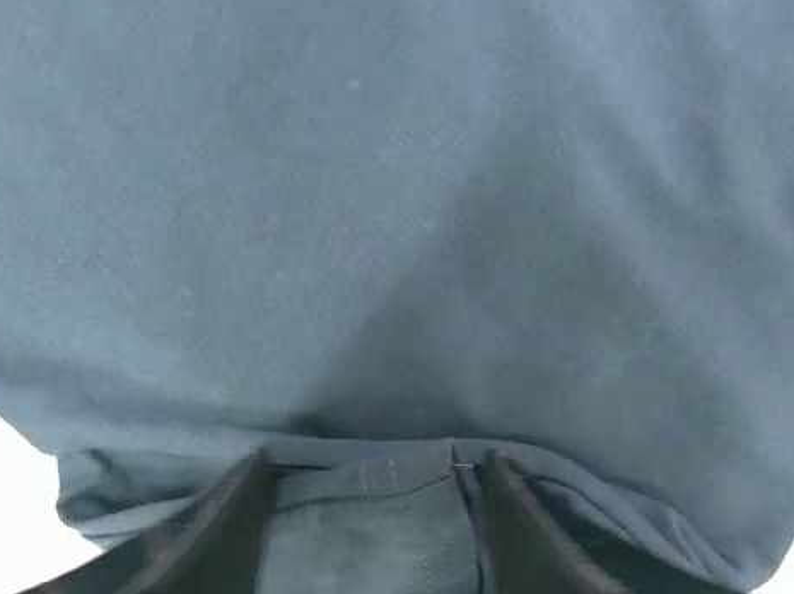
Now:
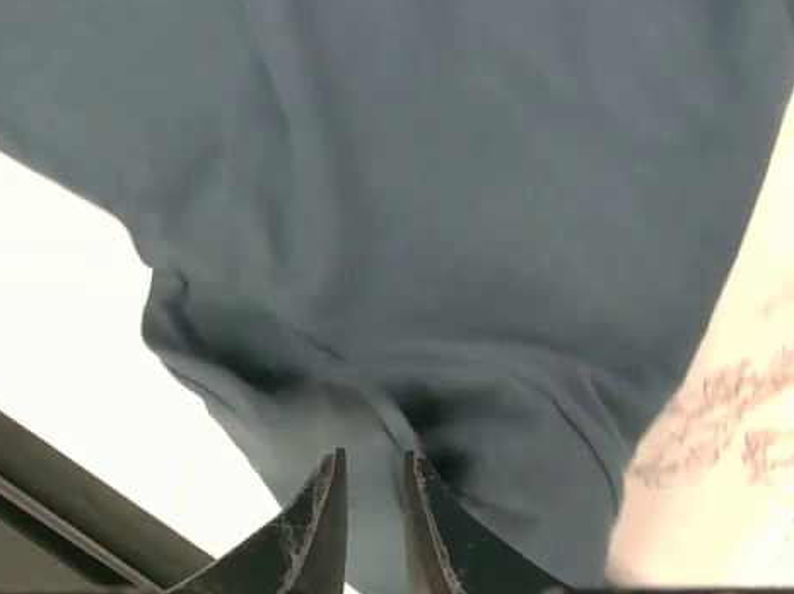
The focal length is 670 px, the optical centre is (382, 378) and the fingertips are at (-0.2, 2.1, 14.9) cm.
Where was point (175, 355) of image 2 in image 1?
[92, 522]
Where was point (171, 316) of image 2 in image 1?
[92, 503]
